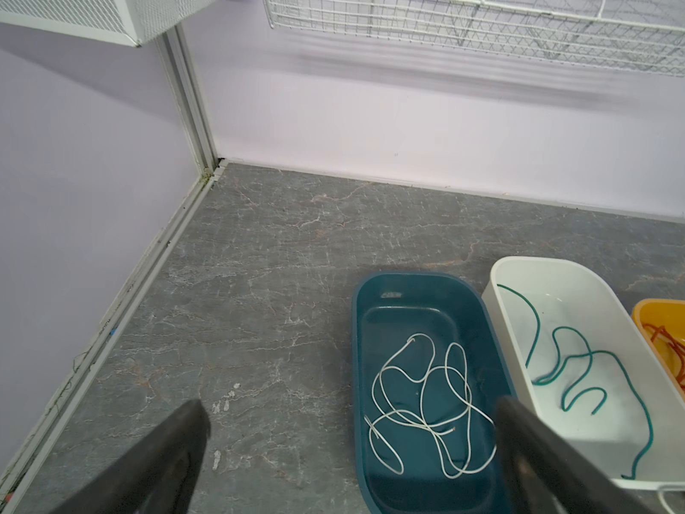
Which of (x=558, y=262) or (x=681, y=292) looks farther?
(x=681, y=292)

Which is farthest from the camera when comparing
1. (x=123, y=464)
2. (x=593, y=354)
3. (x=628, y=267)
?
(x=628, y=267)

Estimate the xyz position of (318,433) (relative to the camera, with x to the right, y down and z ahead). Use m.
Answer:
(-0.026, 0.180, 0.319)

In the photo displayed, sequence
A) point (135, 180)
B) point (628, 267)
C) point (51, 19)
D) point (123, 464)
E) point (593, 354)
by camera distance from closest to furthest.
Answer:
point (123, 464) < point (51, 19) < point (593, 354) < point (135, 180) < point (628, 267)

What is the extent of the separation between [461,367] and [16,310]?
0.51 m

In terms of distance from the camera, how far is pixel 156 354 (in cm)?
36.1

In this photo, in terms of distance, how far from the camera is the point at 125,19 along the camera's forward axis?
0.686 feet

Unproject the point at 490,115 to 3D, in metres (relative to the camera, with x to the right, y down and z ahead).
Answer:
(0.268, -0.240, 0.518)

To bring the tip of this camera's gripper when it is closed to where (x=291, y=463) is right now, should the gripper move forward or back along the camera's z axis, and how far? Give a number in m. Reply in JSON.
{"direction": "forward", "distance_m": 0.207}

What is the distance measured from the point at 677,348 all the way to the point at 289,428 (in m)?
0.53

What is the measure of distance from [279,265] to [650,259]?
2.143 ft

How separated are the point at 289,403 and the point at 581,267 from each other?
16.73 inches

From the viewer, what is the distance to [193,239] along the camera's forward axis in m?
0.48

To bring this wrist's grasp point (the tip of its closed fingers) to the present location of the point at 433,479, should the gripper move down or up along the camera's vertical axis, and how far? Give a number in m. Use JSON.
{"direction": "down", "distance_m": 0.162}

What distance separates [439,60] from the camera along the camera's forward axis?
0.47 meters

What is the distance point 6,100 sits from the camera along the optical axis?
27.9 centimetres

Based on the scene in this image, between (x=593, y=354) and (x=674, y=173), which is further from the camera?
(x=674, y=173)

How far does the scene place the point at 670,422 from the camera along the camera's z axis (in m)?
0.30

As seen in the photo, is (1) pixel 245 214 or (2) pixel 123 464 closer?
(2) pixel 123 464

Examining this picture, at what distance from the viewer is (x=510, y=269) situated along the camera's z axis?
0.41 meters

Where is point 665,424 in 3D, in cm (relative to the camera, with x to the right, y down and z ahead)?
(34.1, 16.5, 30.4)

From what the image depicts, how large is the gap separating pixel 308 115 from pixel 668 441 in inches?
25.40

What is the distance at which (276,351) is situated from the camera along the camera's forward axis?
372 mm

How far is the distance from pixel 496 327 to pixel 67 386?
21.65 inches

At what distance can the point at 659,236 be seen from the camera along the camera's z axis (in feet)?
1.82

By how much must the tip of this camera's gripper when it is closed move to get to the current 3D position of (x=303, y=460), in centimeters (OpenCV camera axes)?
(-4.0, 14.8, 20.9)

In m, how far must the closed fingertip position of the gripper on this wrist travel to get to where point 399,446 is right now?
0.27
